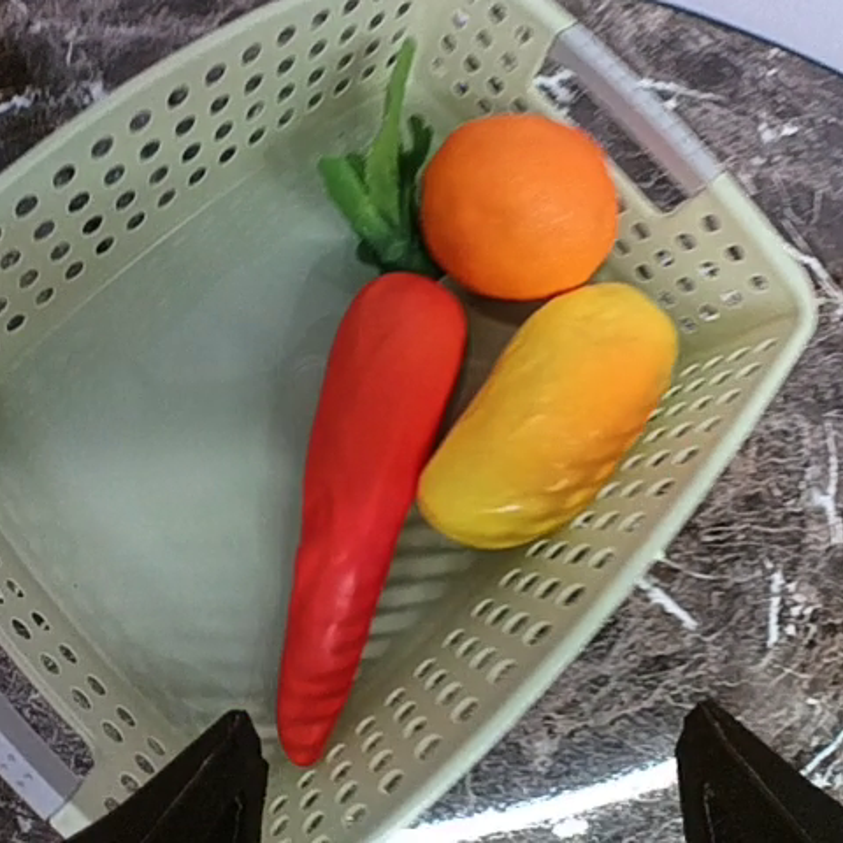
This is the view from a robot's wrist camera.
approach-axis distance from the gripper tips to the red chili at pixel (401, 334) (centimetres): 13.1
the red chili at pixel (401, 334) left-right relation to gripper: left
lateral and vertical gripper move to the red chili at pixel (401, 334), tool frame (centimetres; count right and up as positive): (-2.3, 3.3)
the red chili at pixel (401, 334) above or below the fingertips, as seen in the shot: above
